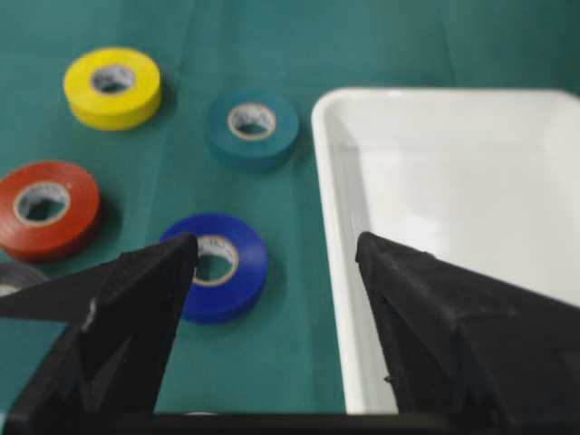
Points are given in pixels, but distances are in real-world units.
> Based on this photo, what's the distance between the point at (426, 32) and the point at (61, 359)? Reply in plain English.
Straight-line distance, the point at (426, 32) to the point at (61, 359): 54.0 centimeters.
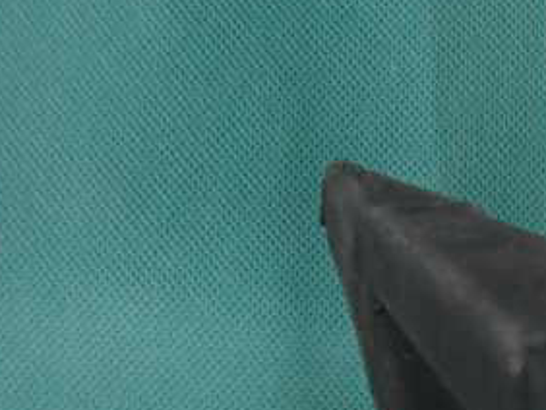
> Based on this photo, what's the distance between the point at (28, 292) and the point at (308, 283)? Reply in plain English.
Straight-line distance, the point at (28, 292) to the point at (308, 283): 5.5 centimeters.
